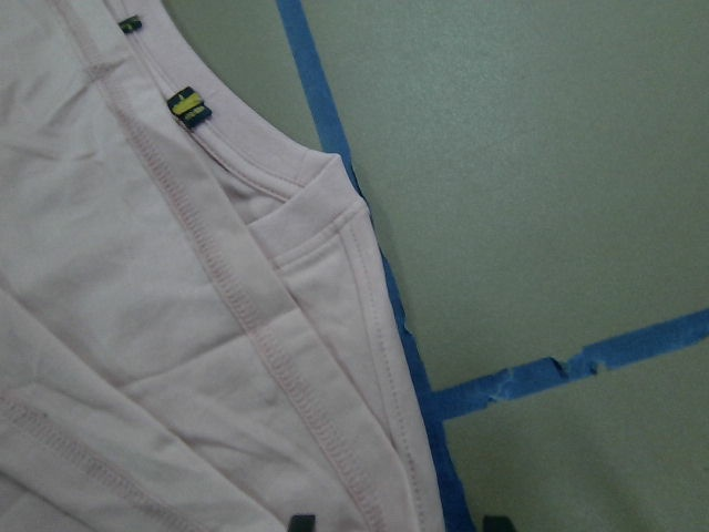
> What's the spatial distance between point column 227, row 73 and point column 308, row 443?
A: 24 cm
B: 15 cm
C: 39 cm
B
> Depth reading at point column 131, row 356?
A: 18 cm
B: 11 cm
A
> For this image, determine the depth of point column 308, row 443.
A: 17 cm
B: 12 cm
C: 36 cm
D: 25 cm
A
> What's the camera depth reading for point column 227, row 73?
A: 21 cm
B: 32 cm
A
